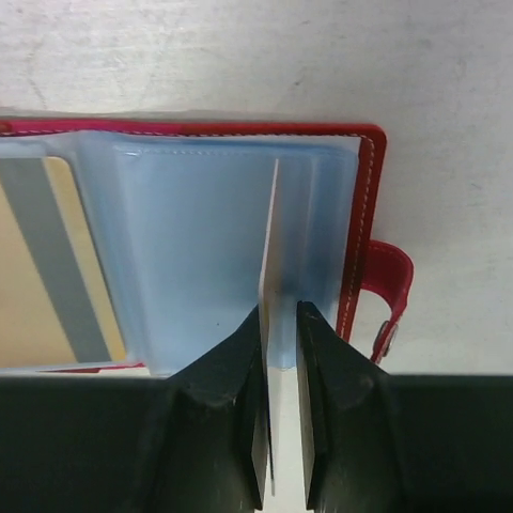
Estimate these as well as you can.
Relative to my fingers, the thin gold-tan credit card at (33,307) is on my left.
